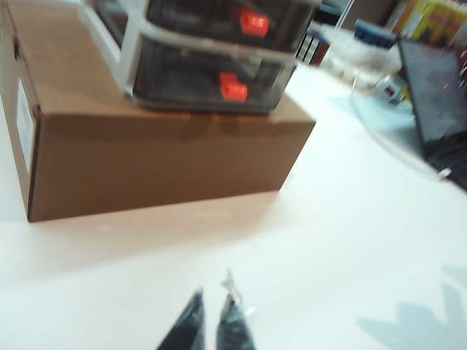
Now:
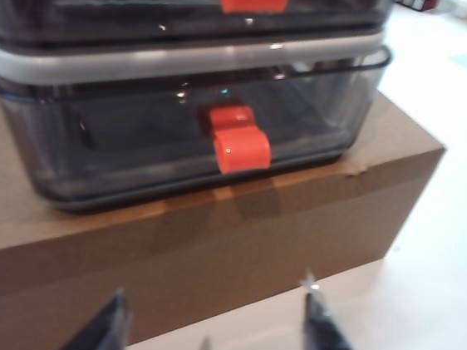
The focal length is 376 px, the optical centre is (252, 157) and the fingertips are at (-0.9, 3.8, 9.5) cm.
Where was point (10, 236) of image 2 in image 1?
[122, 111]
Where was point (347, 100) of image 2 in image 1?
[275, 84]
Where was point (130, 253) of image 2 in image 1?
[169, 137]
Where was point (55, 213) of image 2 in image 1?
[138, 107]
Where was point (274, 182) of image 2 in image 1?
[239, 117]
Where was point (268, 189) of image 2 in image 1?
[236, 120]
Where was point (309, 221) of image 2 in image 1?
[249, 147]
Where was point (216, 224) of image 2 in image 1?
[210, 132]
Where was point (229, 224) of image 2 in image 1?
[215, 134]
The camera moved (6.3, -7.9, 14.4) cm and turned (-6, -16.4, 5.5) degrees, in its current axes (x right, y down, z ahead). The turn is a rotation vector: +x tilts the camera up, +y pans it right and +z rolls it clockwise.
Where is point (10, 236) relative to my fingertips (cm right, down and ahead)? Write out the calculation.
In image 1: (122, 111)
Lens distortion: small
With the camera's turn undone = (122, 111) rotated by (6, 16.4, -5.5) degrees = (228, 81)
Shift in x = 228 - 10 = 218 px
Pixels from centre = 228 - 252 = -24 px
Depth = (focal length × move right - pixels from centre × move ahead) / shift = (376 × 6.3 - (-24) × 14.4) / 218 = (2368.8 - (-345.6)) / 218 = 2714.4 / 218 = 12.5 cm
Right of the camera = (x - centre x) × depth / focal length = (10 - 252) × 12.5 / 376 = -8.0 cm
Down from the camera = (y - centre y) × depth / focal length = (236 - 157) × 12.5 / 376 = 2.6 cm
Offset = (right, down, depth) - fingertips = (-8.0, 2.6, 12.5) - (-0.9, 3.8, 9.5) = (-7.1, -1.2, 3.0) cm
Between the fingers? no
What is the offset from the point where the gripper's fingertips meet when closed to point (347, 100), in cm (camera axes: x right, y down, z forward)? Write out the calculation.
In image 1: (275, 84)
Lens distortion: small
With the camera's turn undone = (275, 84) rotated by (6, 16.4, -5.5) degrees = (380, 29)
Shift in y = 29 - 100 = -71 px
Pixels from centre = 29 - 157 = -128 px
Depth = (focal length × move down - pixels from centre × move ahead) / shift = (376 × (-7.9) - (-128) × 14.4) / (-71) = (-2970.4 - (-1843.2)) / (-71) = -1127.2 / (-71) = 15.9 cm
Right of the camera = (x - centre x) × depth / focal length = (347 - 252) × 15.9 / 376 = 4.0 cm
Down from the camera = (y - centre y) × depth / focal length = (100 - 157) × 15.9 / 376 = -2.4 cm
Offset = (right, down, depth) - fingertips = (4.0, -2.4, 15.9) - (-0.9, 3.8, 9.5) = (4.9, -6.2, 6.4) cm
Between the fingers? no
